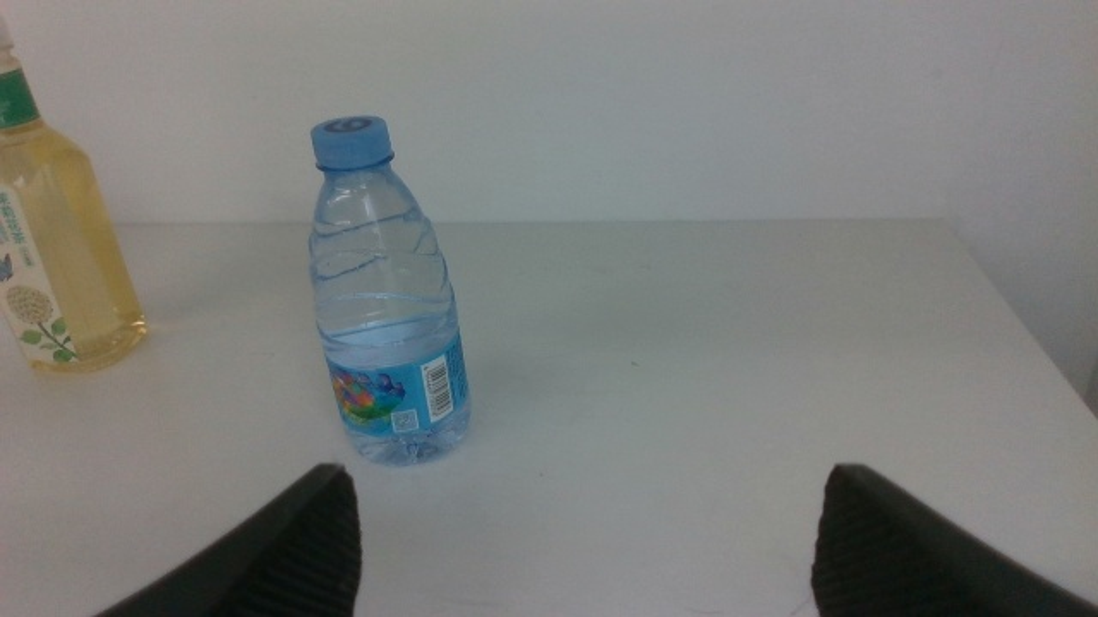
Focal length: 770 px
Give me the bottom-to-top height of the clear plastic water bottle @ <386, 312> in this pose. 0.166 meters
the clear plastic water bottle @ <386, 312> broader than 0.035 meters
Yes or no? yes
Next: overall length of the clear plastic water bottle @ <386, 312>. 0.167 meters
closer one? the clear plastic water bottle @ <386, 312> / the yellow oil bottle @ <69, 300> the clear plastic water bottle
